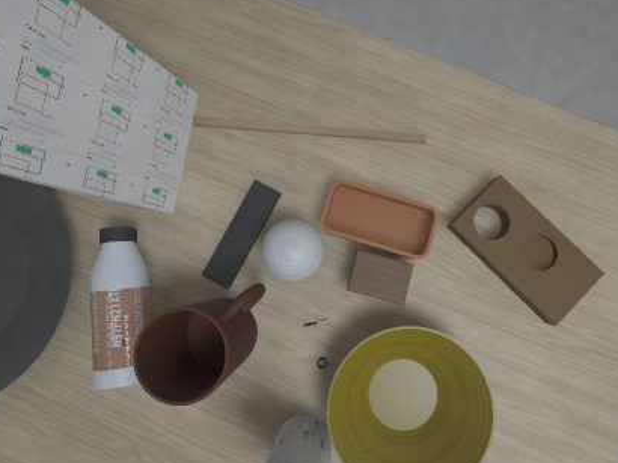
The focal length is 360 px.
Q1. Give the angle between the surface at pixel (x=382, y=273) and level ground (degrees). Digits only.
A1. 0

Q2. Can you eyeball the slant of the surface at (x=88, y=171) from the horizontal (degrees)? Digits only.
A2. 74

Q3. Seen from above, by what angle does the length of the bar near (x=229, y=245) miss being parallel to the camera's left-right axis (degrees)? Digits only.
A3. 62

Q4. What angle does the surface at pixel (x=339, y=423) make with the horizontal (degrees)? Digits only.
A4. 50

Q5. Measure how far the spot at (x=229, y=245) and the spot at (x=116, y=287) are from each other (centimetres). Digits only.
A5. 10

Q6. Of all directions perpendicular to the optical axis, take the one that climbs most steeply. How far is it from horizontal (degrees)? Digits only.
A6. 8

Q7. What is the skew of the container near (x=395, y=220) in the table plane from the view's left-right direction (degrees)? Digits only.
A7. 17

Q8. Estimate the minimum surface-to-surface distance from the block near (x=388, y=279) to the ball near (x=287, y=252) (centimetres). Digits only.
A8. 3

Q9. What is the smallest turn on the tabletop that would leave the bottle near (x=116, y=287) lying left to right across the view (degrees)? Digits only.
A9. 85

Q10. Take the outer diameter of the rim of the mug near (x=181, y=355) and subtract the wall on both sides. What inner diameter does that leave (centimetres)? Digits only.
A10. 7

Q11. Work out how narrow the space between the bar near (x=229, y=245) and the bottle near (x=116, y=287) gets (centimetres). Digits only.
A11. 5

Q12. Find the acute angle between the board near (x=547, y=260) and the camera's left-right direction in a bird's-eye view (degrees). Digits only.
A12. 46

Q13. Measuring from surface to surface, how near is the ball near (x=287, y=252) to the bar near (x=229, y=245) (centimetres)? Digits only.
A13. 2

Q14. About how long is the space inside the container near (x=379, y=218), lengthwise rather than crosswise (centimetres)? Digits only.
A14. 10

